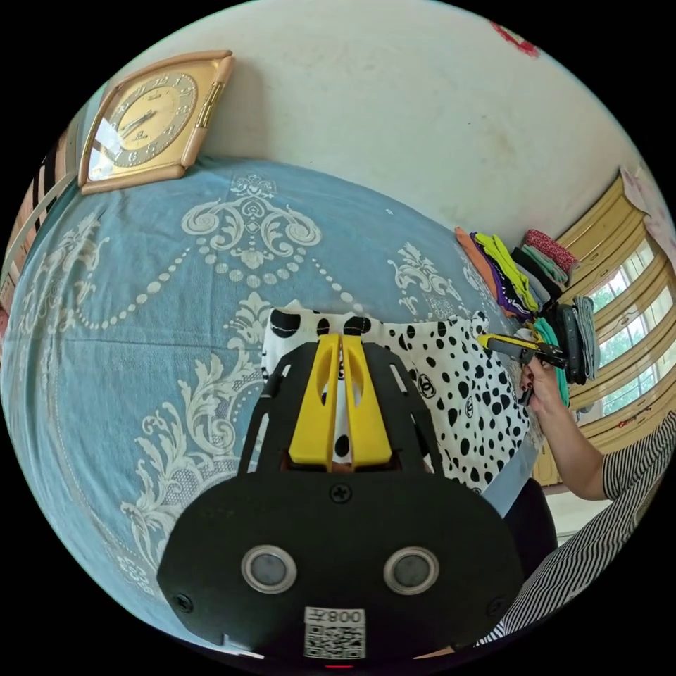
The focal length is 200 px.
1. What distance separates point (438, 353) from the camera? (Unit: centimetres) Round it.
It's 39cm away.
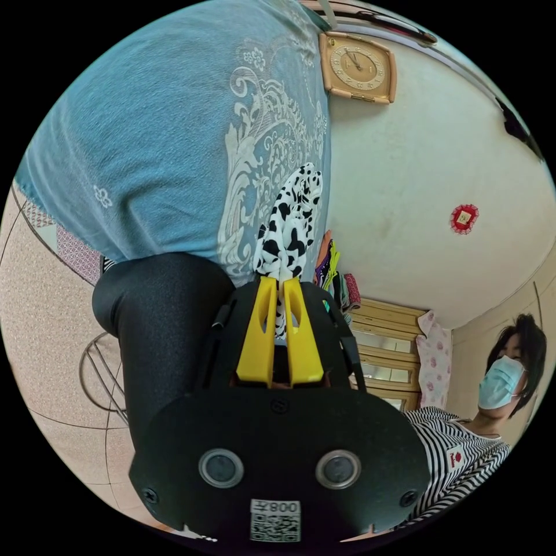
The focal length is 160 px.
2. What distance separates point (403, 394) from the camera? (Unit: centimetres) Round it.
It's 166cm away.
